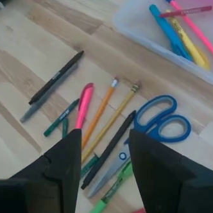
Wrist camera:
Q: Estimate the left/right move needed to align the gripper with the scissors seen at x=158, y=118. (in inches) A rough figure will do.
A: It's 4 in right.
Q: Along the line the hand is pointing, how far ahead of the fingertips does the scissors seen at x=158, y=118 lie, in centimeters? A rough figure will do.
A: 19 cm.
